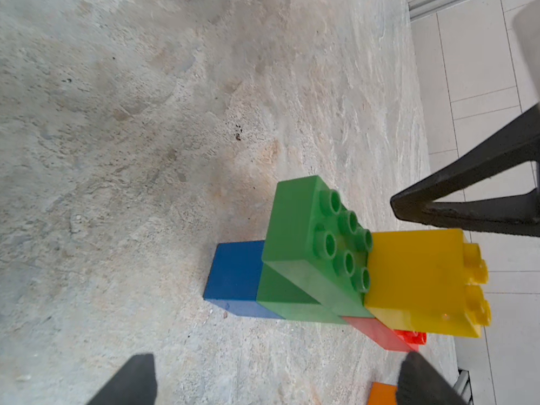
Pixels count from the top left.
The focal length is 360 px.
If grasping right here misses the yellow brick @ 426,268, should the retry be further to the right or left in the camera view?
Right

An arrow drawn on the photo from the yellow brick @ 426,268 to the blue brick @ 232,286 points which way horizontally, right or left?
Left

